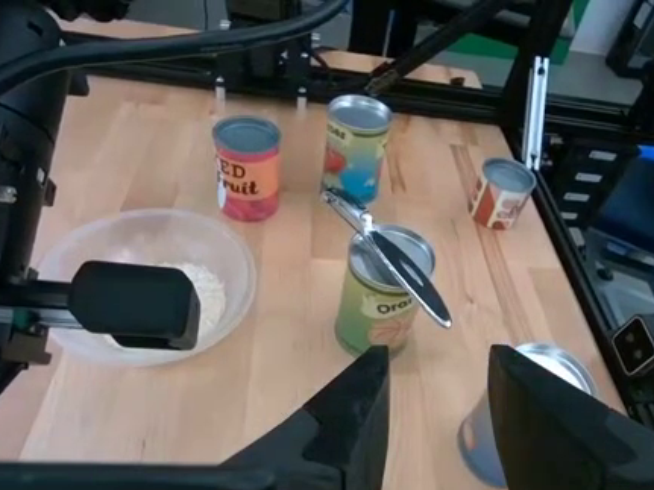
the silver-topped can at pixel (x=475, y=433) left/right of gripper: right
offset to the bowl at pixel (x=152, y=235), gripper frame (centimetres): 22.1 to the left / 5.6 down / 31.9 forward
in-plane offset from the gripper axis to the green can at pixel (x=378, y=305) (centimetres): 2.1 to the left / 9.0 down
